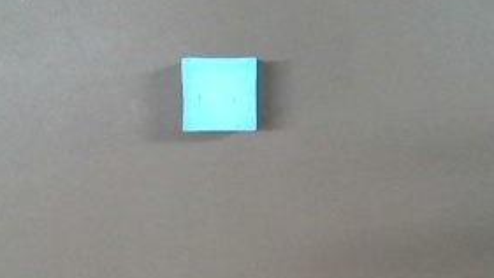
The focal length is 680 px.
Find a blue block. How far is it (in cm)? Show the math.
Position in the image: (220, 85)
Endpoints: (219, 58), (219, 131)
Size in pixels = 131 - 58 = 73 px
Physical size ≈ 5.9 cm
Depth = focal length * physical size / size in pixels = 680 * 5.9 / 73 = 55.0 cm
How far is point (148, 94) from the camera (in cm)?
62.1
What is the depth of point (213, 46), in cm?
60.9
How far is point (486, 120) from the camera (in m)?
0.606
